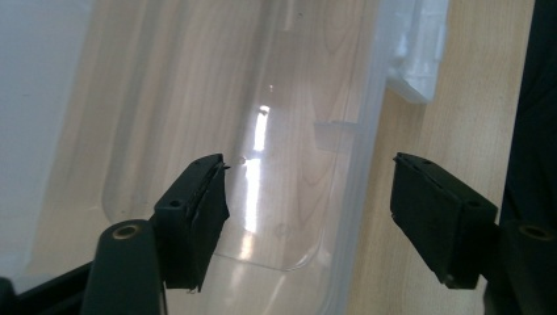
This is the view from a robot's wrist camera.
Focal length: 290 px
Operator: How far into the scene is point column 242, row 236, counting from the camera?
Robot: Approx. 21.0 centimetres
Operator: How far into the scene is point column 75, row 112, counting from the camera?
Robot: Approx. 23.5 centimetres
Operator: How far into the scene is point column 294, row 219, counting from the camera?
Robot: Approx. 20.6 centimetres
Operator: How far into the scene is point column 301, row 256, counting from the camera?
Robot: Approx. 20.4 centimetres
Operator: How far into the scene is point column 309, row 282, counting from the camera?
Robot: Approx. 20.2 centimetres
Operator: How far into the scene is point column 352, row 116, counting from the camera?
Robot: Approx. 20.7 centimetres
